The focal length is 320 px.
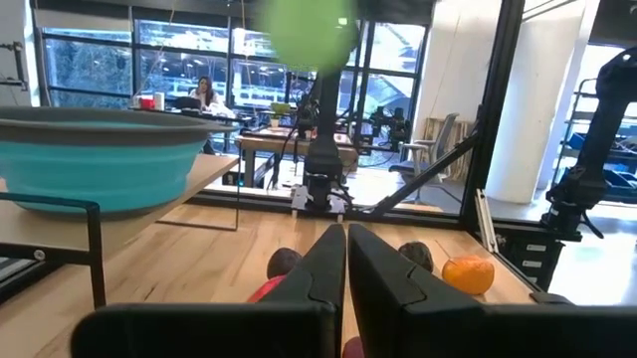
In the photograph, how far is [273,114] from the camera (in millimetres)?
2757

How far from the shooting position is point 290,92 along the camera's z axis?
4540 millimetres

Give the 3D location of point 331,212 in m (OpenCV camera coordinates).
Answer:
(0.027, 0.070, 0.761)

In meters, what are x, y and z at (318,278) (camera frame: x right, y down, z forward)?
(0.000, 0.020, 0.067)

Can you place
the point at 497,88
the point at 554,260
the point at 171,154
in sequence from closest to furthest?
the point at 171,154 < the point at 497,88 < the point at 554,260

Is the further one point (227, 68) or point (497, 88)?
point (227, 68)

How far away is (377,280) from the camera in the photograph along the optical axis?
7.0 cm

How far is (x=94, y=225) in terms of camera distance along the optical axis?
219 mm

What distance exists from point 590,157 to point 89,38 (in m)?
5.757

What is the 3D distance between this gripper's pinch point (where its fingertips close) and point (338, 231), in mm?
12

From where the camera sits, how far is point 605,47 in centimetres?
419.3

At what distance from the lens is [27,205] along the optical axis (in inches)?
9.57

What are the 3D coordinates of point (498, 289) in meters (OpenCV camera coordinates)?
(0.291, 0.176, 0.524)

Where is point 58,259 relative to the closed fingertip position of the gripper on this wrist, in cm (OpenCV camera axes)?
(-19.3, 3.5, 11.3)

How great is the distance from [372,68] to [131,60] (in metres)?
3.413

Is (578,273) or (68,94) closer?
(578,273)

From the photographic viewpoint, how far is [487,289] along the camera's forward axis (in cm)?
49.1

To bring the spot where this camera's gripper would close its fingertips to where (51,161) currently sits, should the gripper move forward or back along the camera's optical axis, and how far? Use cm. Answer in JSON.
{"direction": "forward", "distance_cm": 11.5}

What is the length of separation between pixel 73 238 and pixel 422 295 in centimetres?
26.5

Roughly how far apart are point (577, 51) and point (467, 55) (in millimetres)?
1349

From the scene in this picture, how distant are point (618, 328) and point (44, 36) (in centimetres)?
625.5

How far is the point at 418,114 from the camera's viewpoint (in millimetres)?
4519

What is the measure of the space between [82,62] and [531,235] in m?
5.714

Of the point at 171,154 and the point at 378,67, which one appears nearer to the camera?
the point at 171,154

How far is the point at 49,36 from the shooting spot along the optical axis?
4.473 metres

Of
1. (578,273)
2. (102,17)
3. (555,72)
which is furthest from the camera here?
(102,17)

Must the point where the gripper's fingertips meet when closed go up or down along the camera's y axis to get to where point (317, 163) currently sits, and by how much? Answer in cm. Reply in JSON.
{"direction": "up", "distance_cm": 6.2}
